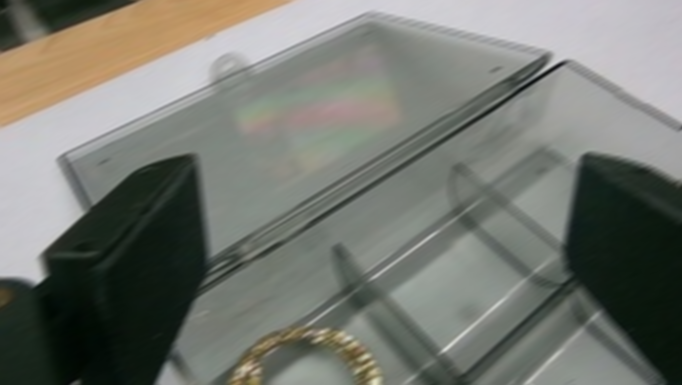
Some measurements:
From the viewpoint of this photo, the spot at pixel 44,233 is 0.209 m away.
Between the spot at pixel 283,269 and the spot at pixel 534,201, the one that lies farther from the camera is the spot at pixel 534,201.
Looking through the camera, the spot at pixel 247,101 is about 0.255 m away.
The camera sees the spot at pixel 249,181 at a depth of 0.222 m.
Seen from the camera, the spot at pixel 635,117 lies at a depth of 0.185 m.
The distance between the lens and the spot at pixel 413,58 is 0.265 m.
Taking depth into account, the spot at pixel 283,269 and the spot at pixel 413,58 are 0.153 m apart.
